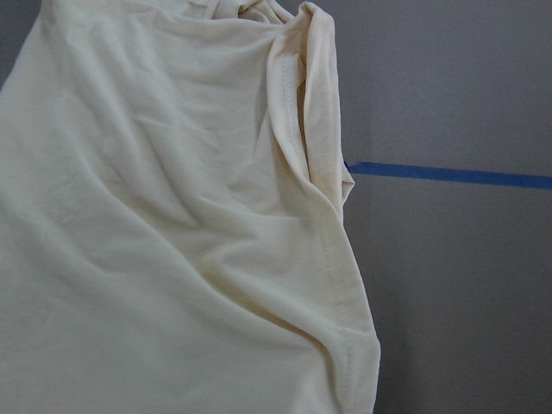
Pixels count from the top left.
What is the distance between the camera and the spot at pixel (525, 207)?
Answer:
28.0 centimeters
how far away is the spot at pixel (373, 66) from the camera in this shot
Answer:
32.6 centimeters
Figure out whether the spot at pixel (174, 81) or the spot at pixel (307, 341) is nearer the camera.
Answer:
the spot at pixel (307, 341)
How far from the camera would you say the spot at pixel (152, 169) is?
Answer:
29.5 centimeters
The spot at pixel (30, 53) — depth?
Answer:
33.5 centimeters
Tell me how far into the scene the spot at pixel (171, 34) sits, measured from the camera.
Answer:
33.9 centimeters
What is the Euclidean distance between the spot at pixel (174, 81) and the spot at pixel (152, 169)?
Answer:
8.1 centimeters
